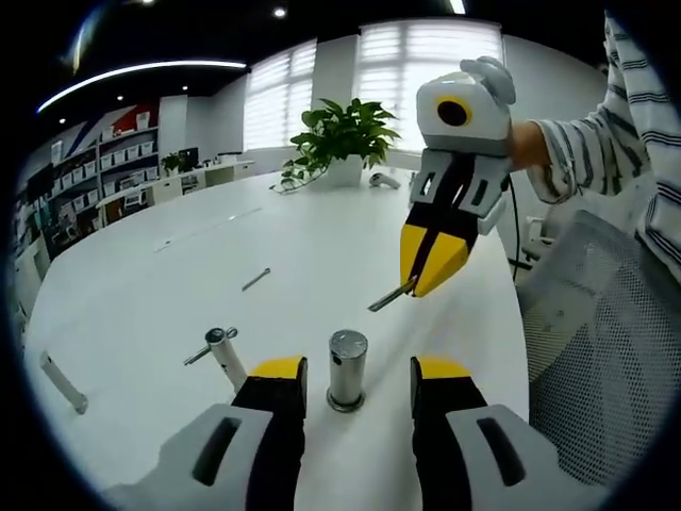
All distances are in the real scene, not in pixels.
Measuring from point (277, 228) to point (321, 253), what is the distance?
14.5 centimetres

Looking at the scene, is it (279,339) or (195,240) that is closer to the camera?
(279,339)

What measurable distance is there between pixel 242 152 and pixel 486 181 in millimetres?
4133

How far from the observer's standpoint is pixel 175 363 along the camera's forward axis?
135 mm

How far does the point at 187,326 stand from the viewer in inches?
6.95

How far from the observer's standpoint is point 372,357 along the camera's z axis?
17.4 cm

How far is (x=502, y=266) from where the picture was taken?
0.33m

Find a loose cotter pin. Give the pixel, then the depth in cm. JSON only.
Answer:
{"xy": [256, 279], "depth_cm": 25.9}

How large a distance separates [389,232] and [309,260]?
0.18m

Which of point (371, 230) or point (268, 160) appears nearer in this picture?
point (371, 230)

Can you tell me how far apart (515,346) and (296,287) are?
0.822 feet

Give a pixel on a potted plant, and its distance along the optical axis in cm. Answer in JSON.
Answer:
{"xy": [338, 139], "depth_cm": 72.1}

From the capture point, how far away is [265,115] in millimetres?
3001

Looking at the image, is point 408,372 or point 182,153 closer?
point 408,372

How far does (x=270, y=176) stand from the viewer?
44.06 inches

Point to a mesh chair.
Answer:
(596, 352)

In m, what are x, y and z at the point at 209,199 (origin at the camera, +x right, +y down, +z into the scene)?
(-0.509, -0.213, 0.652)

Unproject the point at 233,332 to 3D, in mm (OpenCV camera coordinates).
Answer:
(-70, 42, 112)

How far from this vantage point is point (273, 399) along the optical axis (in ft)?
0.22

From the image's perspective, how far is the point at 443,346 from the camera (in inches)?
7.27
